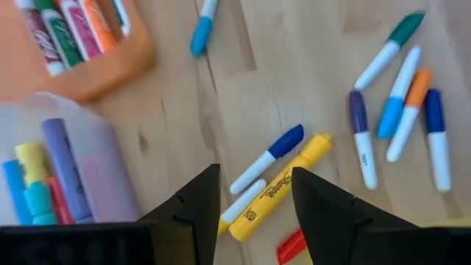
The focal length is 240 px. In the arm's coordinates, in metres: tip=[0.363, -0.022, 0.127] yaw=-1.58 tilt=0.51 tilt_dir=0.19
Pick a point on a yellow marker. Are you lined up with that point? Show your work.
Yellow marker: at (283, 186)
Where the gripper would land: (262, 173)
Offset right in the picture ~ 0.018 m
Offset up in the picture ~ -0.011 m
Picture right, in the arm's axes = (cos(yaw), sin(yaw)) = (cos(-1.58), sin(-1.58)) = (-0.009, -1.000)
Picture up, in the arm's axes = (-sin(yaw), cos(yaw)) = (1.000, -0.009)
Move = offset right * picture right + offset up * picture up = 0.018 * (-0.009, -1.000) + (-0.011) * (1.000, -0.009) = (-0.011, -0.018) m
New position = tip + move = (0.363, -0.022) + (-0.011, -0.018) = (0.352, -0.040) m
Distance to move = sqrt((-0.011)**2 + (-0.018)**2) = 0.021 m
Lined up (within 0.02 m)? 0.021 >= 0.02, so no
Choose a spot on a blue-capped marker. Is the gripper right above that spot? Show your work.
Blue-capped marker: at (267, 157)
Where the gripper would land: (262, 173)
Offset right in the picture ~ 0.005 m
Offset up in the picture ~ 0.014 m
Picture right, in the arm's axes = (cos(yaw), sin(yaw)) = (cos(-1.58), sin(-1.58)) = (-0.009, -1.000)
Picture up, in the arm's axes = (-sin(yaw), cos(yaw)) = (1.000, -0.009)
Move = offset right * picture right + offset up * picture up = 0.005 * (-0.009, -1.000) + 0.014 * (1.000, -0.009) = (0.014, -0.005) m
New position = tip + move = (0.363, -0.022) + (0.014, -0.005) = (0.377, -0.027) m
Distance to move = sqrt(0.014**2 + (-0.005)**2) = 0.015 m
Lined up (within 0.02 m)? 0.015 < 0.02, so yes
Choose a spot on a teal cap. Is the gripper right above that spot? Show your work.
Teal cap: at (405, 29)
Where the gripper would land: (262, 173)
Offset right in the picture ~ 0.130 m
Offset up in the picture ~ 0.127 m
Picture right, in the arm's axes = (cos(yaw), sin(yaw)) = (cos(-1.58), sin(-1.58)) = (-0.009, -1.000)
Picture up, in the arm's axes = (-sin(yaw), cos(yaw)) = (1.000, -0.009)
Move = offset right * picture right + offset up * picture up = 0.130 * (-0.009, -1.000) + 0.127 * (1.000, -0.009) = (0.126, -0.131) m
New position = tip + move = (0.363, -0.022) + (0.126, -0.131) = (0.489, -0.153) m
Distance to move = sqrt(0.126**2 + (-0.131)**2) = 0.182 m
Lined up (within 0.02 m)? 0.182 >= 0.02, so no
